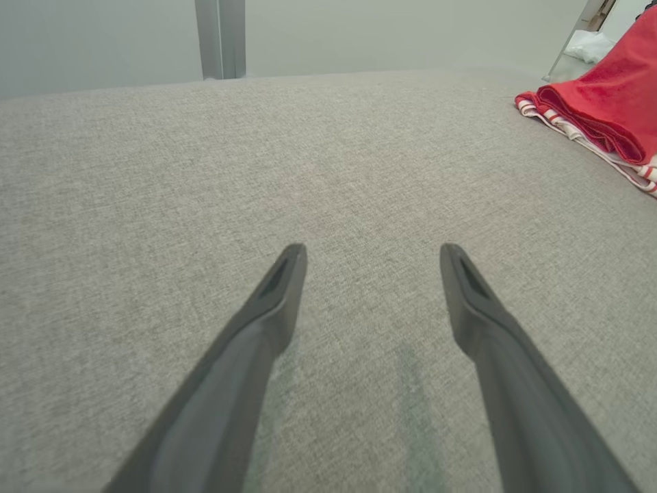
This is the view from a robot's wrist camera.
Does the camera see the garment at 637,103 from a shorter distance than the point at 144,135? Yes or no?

No

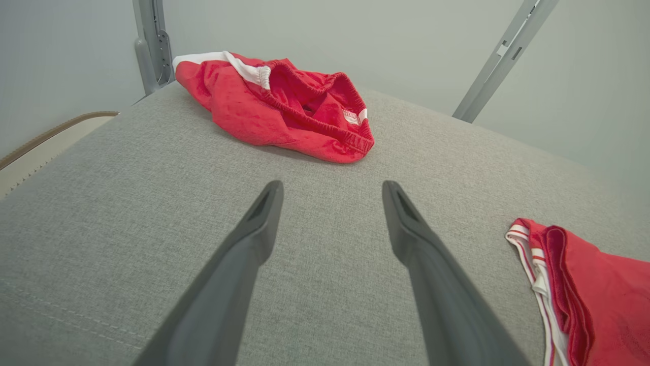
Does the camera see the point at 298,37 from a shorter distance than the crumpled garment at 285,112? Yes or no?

No

